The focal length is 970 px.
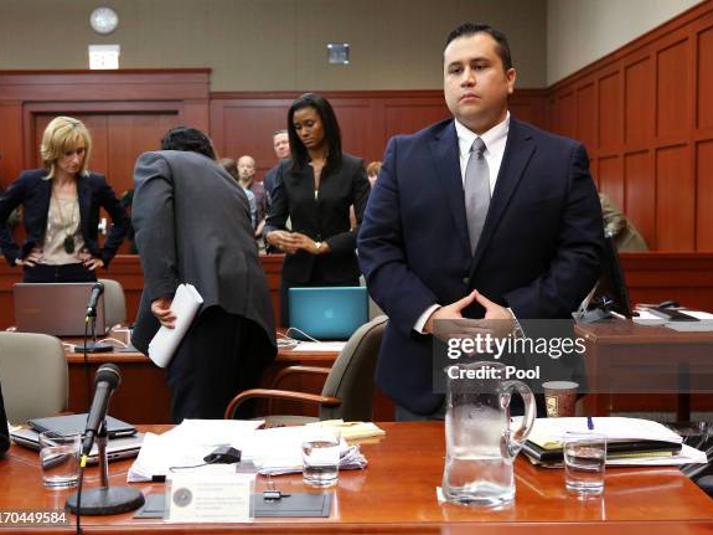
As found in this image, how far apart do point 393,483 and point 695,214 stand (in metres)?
5.76

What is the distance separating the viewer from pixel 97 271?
590 centimetres

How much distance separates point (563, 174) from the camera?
2.31 m

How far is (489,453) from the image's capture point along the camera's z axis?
1.57 m

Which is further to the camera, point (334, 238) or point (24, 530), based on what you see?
point (334, 238)

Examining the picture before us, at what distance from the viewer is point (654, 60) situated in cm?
749

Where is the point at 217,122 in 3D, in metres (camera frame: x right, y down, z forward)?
(-1.52, -1.59, 10.66)

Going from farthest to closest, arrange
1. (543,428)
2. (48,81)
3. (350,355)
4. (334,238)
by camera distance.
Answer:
1. (48,81)
2. (334,238)
3. (350,355)
4. (543,428)

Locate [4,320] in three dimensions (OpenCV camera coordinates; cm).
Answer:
(-205, 31, 568)

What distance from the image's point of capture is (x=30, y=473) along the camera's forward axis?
73.1 inches

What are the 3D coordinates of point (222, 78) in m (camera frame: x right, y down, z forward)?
(-1.46, -2.06, 10.64)

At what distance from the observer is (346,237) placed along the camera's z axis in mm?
4165

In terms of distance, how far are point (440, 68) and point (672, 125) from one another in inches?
153

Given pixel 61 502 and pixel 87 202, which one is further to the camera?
pixel 87 202

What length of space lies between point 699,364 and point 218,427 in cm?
174

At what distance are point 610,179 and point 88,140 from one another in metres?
5.43

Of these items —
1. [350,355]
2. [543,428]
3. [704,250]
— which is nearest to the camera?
[543,428]

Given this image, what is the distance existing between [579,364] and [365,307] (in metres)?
1.60

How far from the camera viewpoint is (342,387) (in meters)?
2.94

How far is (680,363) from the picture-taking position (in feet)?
10.5

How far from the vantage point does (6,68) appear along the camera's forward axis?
414 inches

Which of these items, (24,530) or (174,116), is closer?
(24,530)

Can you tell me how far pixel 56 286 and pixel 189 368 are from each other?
2.54ft
